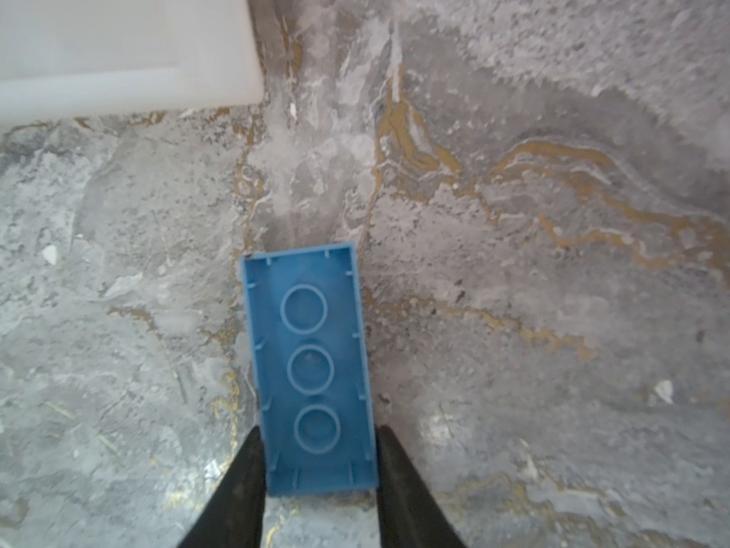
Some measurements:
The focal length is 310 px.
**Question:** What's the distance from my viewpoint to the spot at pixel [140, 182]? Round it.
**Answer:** The spot at pixel [140, 182] sits 9 centimetres from the camera.

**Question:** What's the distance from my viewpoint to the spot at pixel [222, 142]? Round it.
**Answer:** The spot at pixel [222, 142] sits 9 centimetres from the camera.

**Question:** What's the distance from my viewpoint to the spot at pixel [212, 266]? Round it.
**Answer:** The spot at pixel [212, 266] sits 9 centimetres from the camera.

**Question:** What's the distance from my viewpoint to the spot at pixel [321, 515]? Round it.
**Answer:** The spot at pixel [321, 515] sits 10 centimetres from the camera.

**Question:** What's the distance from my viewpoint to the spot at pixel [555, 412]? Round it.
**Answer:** The spot at pixel [555, 412] sits 10 centimetres from the camera.

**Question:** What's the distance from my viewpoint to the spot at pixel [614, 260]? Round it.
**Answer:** The spot at pixel [614, 260] sits 10 centimetres from the camera.

